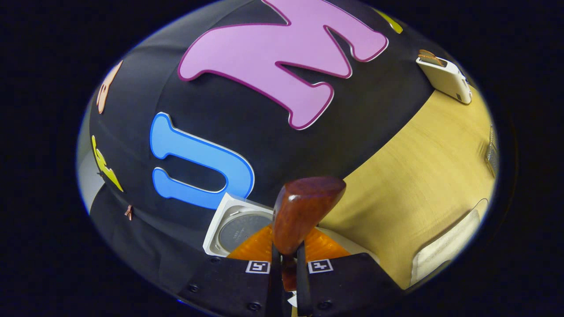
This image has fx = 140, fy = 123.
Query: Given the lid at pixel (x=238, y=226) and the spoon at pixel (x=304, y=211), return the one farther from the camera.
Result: lid
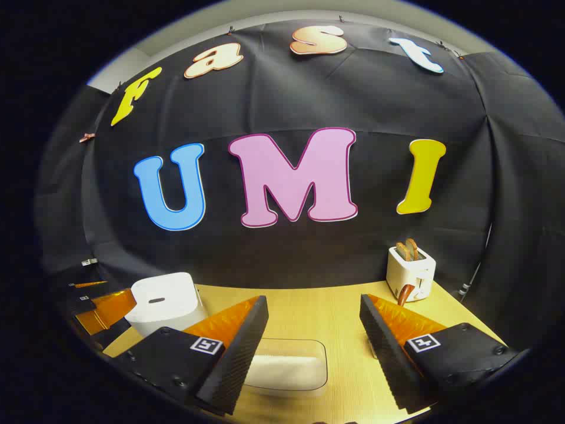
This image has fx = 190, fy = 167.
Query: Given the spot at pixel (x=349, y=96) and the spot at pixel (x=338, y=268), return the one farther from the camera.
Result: spot at pixel (x=338, y=268)
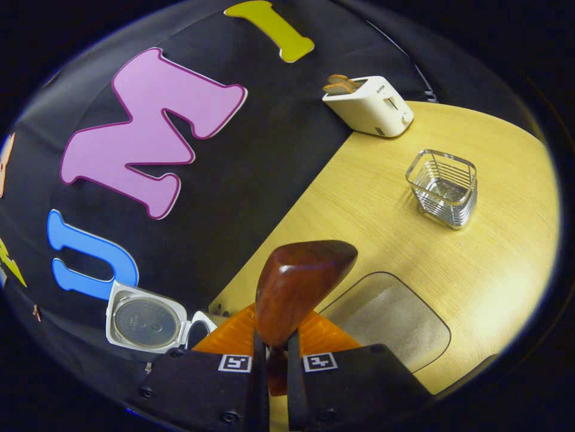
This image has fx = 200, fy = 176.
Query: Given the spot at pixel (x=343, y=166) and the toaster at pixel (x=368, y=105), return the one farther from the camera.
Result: spot at pixel (x=343, y=166)
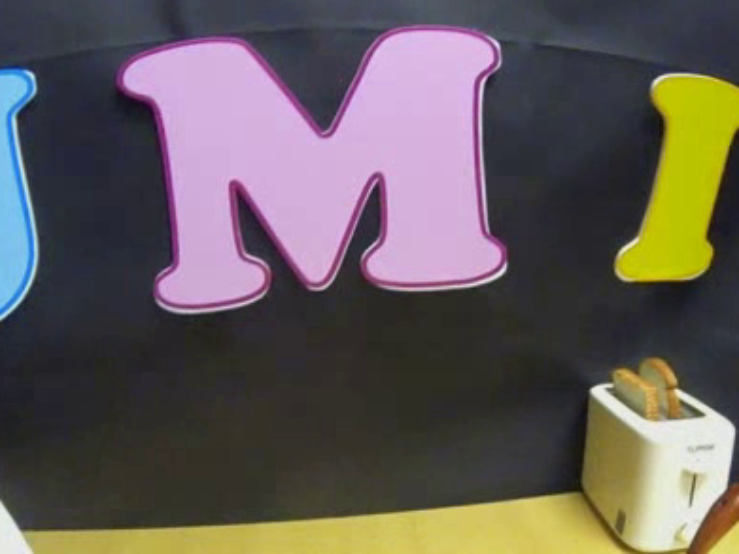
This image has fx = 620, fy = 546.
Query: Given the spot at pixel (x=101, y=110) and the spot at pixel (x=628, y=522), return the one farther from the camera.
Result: spot at pixel (x=628, y=522)
